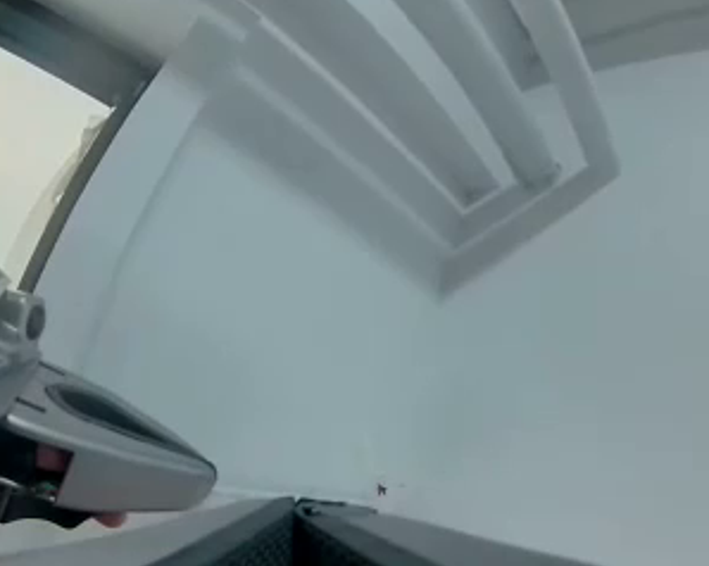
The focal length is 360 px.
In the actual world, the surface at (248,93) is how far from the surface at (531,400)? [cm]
It's about 101.4 centimetres.
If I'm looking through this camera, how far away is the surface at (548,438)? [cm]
Looks like 79.3 centimetres.
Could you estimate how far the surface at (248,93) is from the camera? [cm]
I'd estimate 75.3 centimetres.
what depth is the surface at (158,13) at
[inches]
The depth is 23.6 inches.
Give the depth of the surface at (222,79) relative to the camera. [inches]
It's about 27.8 inches away.
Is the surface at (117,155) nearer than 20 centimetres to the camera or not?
no
